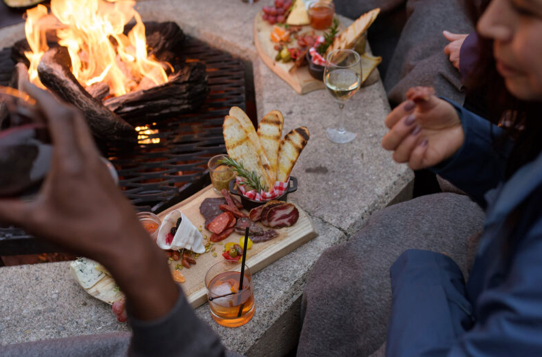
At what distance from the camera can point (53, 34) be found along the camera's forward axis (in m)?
3.04

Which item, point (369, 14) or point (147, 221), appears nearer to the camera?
point (147, 221)

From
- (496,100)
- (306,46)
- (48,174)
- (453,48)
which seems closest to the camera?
(48,174)

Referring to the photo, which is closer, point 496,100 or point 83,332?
point 496,100

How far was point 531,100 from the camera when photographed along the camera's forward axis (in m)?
1.10

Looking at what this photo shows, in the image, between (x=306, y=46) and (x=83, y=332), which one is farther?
(x=306, y=46)

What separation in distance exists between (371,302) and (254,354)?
461 mm

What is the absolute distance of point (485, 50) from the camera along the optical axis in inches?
48.7

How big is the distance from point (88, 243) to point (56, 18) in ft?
9.76

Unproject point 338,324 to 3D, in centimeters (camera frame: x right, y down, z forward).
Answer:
(22, 47, 161)

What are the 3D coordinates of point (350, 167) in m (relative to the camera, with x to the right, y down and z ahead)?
(0.36, -0.05, 2.30)

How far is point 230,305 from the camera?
5.26ft

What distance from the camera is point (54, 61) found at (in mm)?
2443

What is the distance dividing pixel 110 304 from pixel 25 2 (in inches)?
109

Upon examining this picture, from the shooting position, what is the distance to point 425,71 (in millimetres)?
2548

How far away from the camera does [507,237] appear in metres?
1.04

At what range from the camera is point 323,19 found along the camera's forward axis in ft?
9.94

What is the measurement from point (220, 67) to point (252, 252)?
164cm

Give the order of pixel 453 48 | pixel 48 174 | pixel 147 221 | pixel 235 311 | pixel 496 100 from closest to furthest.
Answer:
pixel 48 174, pixel 496 100, pixel 235 311, pixel 147 221, pixel 453 48

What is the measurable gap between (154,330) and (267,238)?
112 centimetres

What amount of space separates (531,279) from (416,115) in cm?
58

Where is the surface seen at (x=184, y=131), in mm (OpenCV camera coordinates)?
(-458, -249, 2627)

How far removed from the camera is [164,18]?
3592 millimetres
